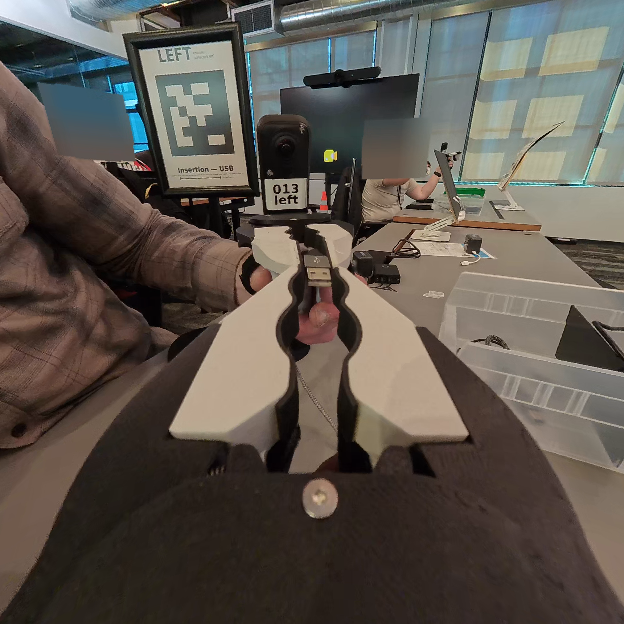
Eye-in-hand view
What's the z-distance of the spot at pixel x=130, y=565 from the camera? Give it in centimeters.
Approximately 4.5 centimetres
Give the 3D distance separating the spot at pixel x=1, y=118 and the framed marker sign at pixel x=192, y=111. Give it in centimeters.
Approximately 41.4 centimetres
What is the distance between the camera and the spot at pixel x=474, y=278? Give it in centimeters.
Approximately 40.9 centimetres
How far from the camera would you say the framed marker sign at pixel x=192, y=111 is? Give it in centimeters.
Approximately 60.6 centimetres
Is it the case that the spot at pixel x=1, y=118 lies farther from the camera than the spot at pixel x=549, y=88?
No
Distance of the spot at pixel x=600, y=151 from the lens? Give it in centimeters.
Approximately 353.8 centimetres
